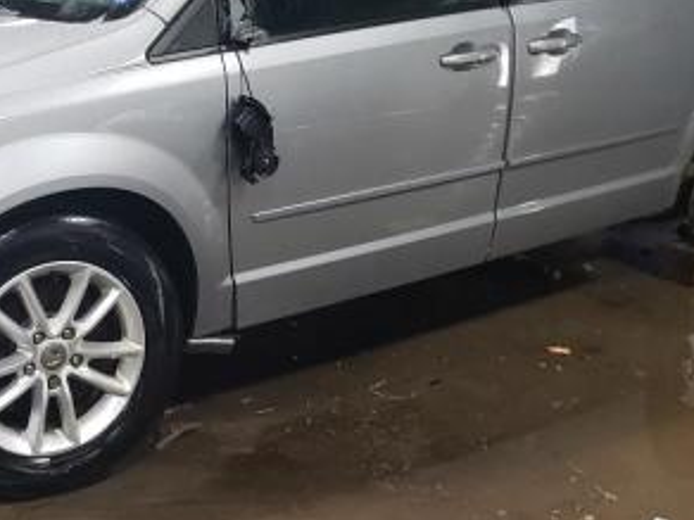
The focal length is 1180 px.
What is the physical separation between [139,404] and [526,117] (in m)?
1.48

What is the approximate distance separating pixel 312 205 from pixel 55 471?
0.93 m

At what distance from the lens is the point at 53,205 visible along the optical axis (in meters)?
2.62

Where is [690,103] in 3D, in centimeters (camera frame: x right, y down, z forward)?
(117, -55, 425)

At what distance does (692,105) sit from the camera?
4.26m

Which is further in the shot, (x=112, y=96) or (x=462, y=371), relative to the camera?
(x=462, y=371)

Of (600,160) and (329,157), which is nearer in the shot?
(329,157)

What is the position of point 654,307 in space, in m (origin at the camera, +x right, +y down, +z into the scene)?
(1.10, 0.16, 4.51)

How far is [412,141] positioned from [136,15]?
897mm

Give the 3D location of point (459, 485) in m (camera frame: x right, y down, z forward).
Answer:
(0.27, 0.56, 3.07)

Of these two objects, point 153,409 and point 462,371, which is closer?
point 153,409

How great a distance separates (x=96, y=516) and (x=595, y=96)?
6.74 ft

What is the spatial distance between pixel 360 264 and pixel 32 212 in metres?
1.04

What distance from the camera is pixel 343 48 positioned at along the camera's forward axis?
306 centimetres

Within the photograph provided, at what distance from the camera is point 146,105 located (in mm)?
2683

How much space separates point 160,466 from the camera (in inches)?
118

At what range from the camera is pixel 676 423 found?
356 centimetres

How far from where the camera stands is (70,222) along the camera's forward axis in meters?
2.62

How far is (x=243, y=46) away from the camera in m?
2.87

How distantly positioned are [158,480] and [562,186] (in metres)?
1.66

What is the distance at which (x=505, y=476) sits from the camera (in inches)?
124
